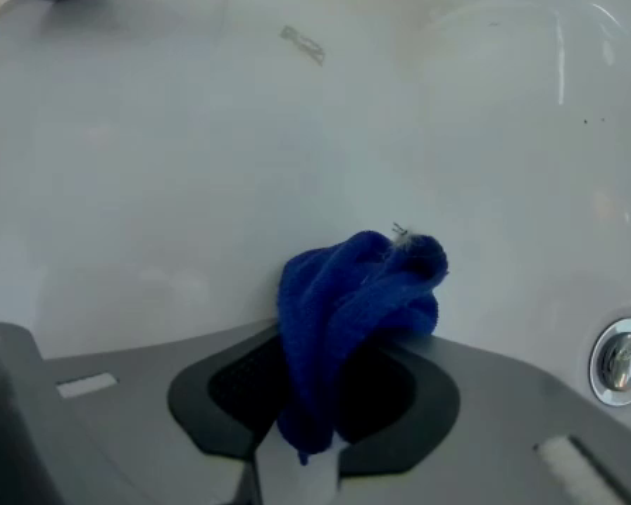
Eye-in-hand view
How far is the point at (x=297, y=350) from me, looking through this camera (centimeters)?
8.3 centimeters
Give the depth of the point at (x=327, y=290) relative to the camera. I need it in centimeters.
9.2 centimeters
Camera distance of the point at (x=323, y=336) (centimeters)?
8.5 centimeters
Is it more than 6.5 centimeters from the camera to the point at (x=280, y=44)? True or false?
true
